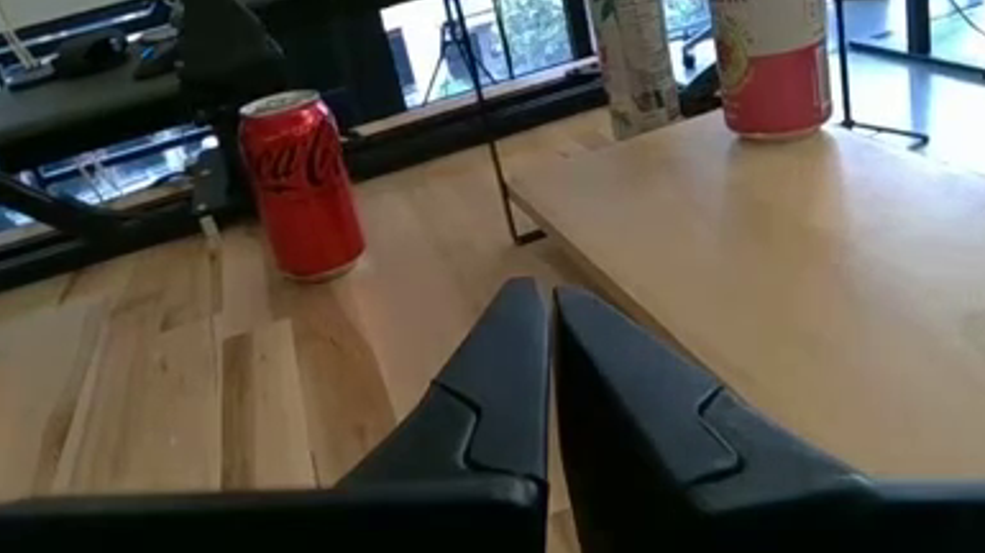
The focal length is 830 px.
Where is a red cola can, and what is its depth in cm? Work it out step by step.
Position in the image: (292, 134)
Endpoints: (279, 96), (324, 278)
Apparent size = sqrt((324 - 279)**2 + (278 - 96)**2) = 187 px
Actual size ~ 12.7 cm
Depth = focal length * actual size / apparent size = 830 * 12.7 / 187 = 56.4 cm
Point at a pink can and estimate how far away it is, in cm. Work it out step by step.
Position in the image: (768, 14)
Endpoints: (716, 37), (826, 30)
Apparent size = sqrt((826 - 716)**2 + (37 - 30)**2) = 110 px
Actual size ~ 6.3 cm
Depth = focal length * actual size / apparent size = 830 * 6.3 / 110 = 47.5 cm
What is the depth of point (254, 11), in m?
1.10
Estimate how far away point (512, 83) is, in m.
0.89
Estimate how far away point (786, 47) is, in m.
0.48
